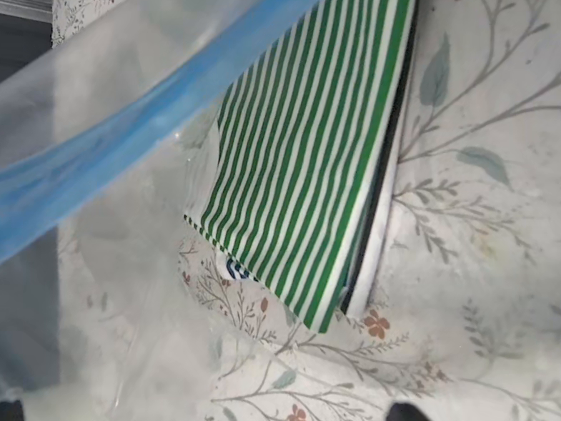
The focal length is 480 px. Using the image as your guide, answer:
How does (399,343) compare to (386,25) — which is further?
(399,343)

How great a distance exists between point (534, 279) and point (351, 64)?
123mm

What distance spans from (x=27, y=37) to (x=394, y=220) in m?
0.724

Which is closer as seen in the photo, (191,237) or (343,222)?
(343,222)

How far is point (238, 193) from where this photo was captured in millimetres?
329

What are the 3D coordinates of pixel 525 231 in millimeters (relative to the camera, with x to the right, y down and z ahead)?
(98, 7, 217)

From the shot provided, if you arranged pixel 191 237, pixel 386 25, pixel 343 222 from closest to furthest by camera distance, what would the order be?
pixel 386 25
pixel 343 222
pixel 191 237

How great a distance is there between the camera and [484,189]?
0.228 metres

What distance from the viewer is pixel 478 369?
9.23 inches

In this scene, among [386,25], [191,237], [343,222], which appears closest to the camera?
[386,25]

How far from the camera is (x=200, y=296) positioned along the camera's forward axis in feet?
1.299

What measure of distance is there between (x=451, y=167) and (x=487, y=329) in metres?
0.068

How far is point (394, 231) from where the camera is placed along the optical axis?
263mm

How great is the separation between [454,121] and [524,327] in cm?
8.6

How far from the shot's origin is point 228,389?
14.65 inches

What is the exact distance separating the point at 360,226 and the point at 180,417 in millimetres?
253

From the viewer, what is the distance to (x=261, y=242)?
310 mm

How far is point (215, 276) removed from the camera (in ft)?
1.249

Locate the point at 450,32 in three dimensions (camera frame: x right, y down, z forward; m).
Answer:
(0.079, -0.080, 0.235)

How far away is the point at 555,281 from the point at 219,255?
208 millimetres

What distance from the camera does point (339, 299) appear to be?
0.907 ft

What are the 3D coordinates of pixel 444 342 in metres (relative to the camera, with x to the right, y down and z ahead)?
(0.074, 0.056, 0.246)
